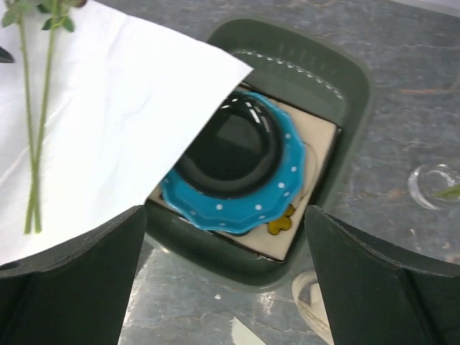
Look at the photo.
Out of the stem located at (x=36, y=187) and the white paper located at (x=133, y=98), the one positioned closer to the gripper's fingertips is the white paper.
To reach the dark green tray located at (x=339, y=96), the white paper located at (x=133, y=98) would have to move horizontally in the image, toward the right.
The way the dark green tray located at (x=339, y=96) must go, vertically in the frame, to land at the stem located at (x=36, y=187) is down.
